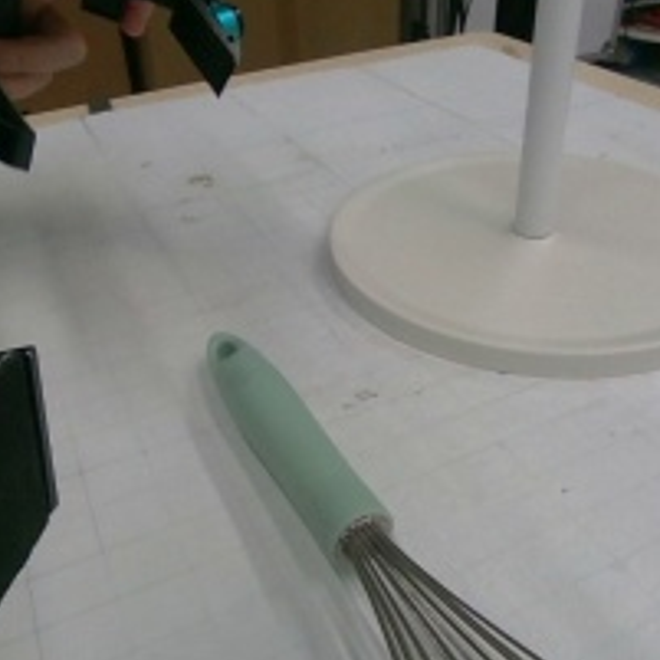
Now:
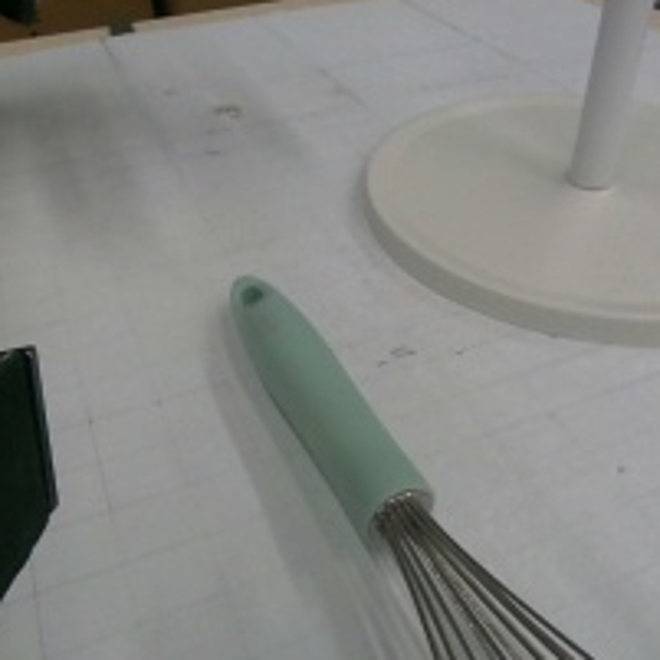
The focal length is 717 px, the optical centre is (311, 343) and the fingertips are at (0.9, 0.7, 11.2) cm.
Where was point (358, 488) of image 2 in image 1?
[324, 517]
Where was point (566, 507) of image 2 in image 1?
[515, 526]
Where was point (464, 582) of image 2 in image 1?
[421, 596]
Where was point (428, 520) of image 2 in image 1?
[387, 541]
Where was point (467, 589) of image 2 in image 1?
[424, 602]
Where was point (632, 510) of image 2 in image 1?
[574, 525]
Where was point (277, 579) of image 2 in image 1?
[256, 604]
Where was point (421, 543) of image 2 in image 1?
[382, 563]
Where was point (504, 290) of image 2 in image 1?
[455, 334]
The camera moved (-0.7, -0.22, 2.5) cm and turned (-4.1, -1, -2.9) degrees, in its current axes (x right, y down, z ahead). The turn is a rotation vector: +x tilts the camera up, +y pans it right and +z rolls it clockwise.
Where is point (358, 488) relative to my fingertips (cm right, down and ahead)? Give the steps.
Match in image 1: (324, 517)
Lens distortion: small
Corrected for the turn = (324, 517) rotated by (4.1, 1, 2.9) degrees = (329, 464)
Parallax in x = 329 - 358 = -29 px
Pixels from centre = 329 - 311 = 18 px
Depth = (focal length * move right - pixels from centre * move ahead) / parallax = (717 * (-0.7) - 18 * 2.5) / (-29) = (-501.9 - 45) / (-29) = -546.9 / (-29) = 18.9 cm
Right of the camera = (x - centre x) * depth / focal length = (358 - 311) * 18.9 / 717 = 1.2 cm
Down from the camera = (y - centre y) * depth / focal length = (488 - 343) * 18.9 / 717 = 3.8 cm
Offset = (right, down, depth) - fingertips = (1.2, 3.8, 18.9) - (0.9, 0.7, 11.2) = (0.3, 3.1, 7.7) cm
Would closing now pinch that exact spot? no
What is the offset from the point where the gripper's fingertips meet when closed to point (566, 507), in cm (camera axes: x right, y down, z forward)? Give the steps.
Match in image 1: (515, 526)
Lens distortion: small
Corrected for the turn = (515, 526) rotated by (4.1, 1, 2.9) degrees = (517, 483)
Parallax in x = 517 - 566 = -49 px
Pixels from centre = 517 - 311 = 206 px
Depth = (focal length * move right - pixels from centre * move ahead) / parallax = (717 * (-0.7) - 206 * 2.5) / (-49) = (-501.9 - 515) / (-49) = -1016.9 / (-49) = 20.8 cm
Right of the camera = (x - centre x) * depth / focal length = (566 - 311) * 20.8 / 717 = 7.4 cm
Down from the camera = (y - centre y) * depth / focal length = (507 - 343) * 20.8 / 717 = 4.8 cm
Offset = (right, down, depth) - fingertips = (7.4, 4.8, 20.8) - (0.9, 0.7, 11.2) = (6.5, 4.1, 9.6) cm
Would closing now pinch that exact spot? no
